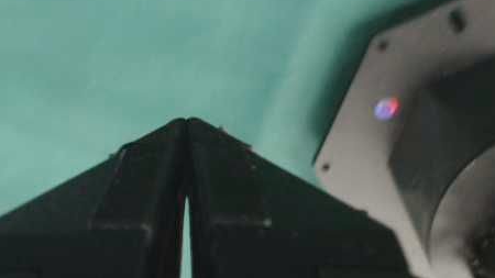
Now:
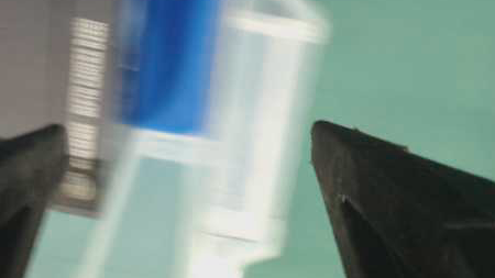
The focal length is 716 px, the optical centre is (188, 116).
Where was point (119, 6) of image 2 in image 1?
out of view
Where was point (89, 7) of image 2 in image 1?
out of view
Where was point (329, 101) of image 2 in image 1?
out of view
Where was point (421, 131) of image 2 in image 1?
out of view
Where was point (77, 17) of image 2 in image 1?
out of view
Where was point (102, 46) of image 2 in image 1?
out of view
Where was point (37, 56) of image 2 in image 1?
out of view
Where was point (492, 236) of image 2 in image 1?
on the gripper
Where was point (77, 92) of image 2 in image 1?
out of view
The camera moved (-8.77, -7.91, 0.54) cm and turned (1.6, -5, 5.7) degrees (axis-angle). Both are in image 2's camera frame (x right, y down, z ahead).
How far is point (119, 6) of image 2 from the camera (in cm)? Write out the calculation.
Same point in image 1: out of view, so can't triangulate
Depth: about 25.3 cm
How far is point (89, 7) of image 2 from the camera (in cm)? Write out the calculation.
Same point in image 1: out of view, so can't triangulate
Depth: about 25.4 cm
